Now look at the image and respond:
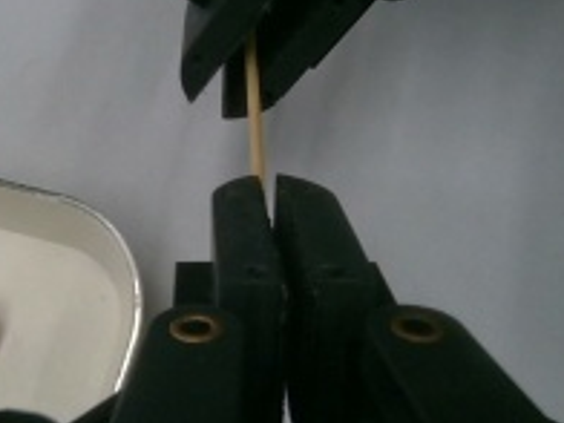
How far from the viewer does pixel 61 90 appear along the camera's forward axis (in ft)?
0.597

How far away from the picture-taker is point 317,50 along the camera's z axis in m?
0.137

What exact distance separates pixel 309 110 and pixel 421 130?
3.1 centimetres

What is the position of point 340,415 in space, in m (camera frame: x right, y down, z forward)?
(0.007, 0.025, 0.078)

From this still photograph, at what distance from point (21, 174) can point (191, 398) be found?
0.442ft

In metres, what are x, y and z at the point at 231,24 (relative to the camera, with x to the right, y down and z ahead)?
(-0.011, -0.039, 0.130)

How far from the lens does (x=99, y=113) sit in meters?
0.179

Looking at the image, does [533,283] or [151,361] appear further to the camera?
[533,283]

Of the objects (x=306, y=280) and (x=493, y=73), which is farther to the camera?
(x=493, y=73)

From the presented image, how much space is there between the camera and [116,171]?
172 millimetres

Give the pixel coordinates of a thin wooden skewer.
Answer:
[254,136]

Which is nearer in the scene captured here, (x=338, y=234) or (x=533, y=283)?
(x=338, y=234)

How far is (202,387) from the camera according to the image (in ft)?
0.198

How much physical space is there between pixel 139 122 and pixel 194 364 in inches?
4.95

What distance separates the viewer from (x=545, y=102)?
176 millimetres

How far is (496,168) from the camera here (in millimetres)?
169

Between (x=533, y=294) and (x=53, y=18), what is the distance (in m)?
0.160

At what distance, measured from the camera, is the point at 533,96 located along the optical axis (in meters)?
0.177
